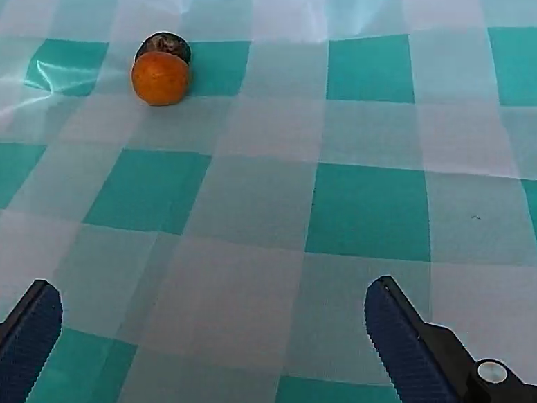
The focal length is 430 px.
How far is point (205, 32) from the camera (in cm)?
31.2
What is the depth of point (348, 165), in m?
0.212
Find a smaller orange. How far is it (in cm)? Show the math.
Position in the image: (160, 76)
Opposite edges: (131, 78), (189, 78)
Apparent size = 189 − 131 = 58 px
Physical size ≈ 3.6 cm
Depth = focal length × physical size / apparent size = 430 × 3.6 / 58 = 26.7 cm
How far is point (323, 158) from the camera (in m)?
0.219
